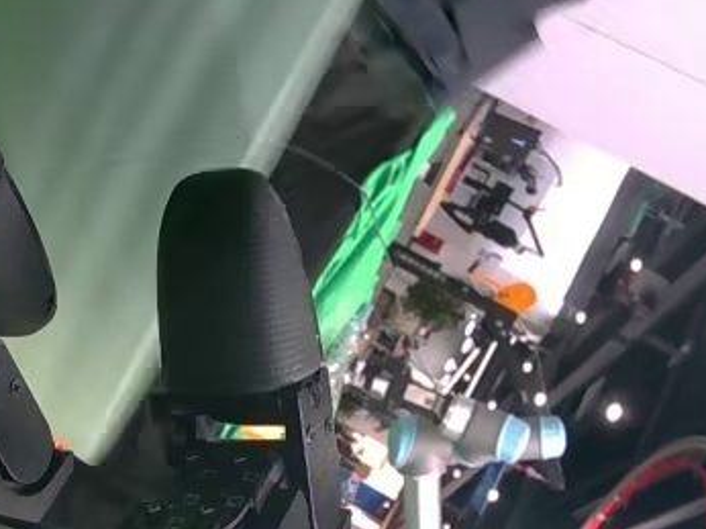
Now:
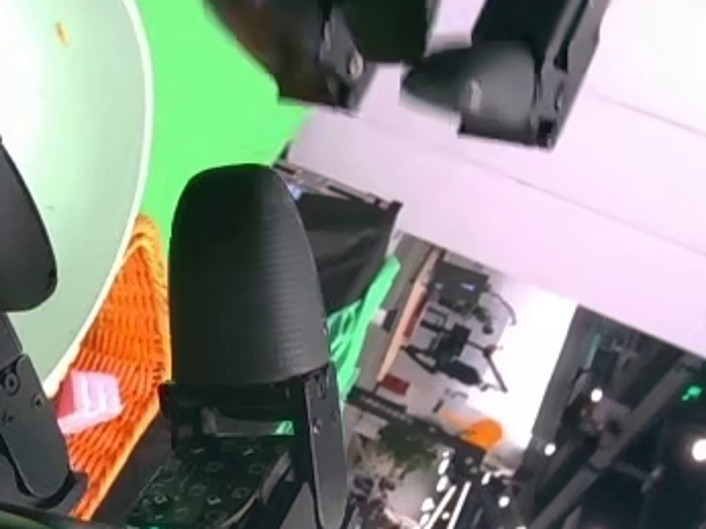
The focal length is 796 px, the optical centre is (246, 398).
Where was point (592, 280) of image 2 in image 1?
[650, 145]
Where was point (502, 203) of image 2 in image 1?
[566, 52]
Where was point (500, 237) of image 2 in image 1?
[559, 90]
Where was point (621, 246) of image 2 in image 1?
[687, 106]
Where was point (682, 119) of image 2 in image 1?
out of view
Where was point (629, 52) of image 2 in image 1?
out of view
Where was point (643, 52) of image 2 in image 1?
out of view
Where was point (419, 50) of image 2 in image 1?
out of view
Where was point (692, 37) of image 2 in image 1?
out of view
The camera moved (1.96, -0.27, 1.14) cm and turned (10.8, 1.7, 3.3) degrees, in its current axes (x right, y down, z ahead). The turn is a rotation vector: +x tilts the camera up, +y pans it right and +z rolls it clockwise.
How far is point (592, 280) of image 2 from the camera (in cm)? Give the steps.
In image 1: (650, 145)
Lens distortion: small
Without the rotation = (650, 145) rotated by (-10.8, -1.7, -3.3) degrees = (594, 284)
Disparity in y = 284 - 280 = 4 px, too small to triangulate
Depth ≈ 267.0 cm
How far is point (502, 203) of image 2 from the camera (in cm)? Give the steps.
In image 1: (566, 52)
Lens distortion: small
Without the rotation = (566, 52) rotated by (-10.8, -1.7, -3.3) degrees = (505, 206)
Disparity in x = 505 - 502 = 3 px, too small to triangulate
Depth ≈ 263.8 cm
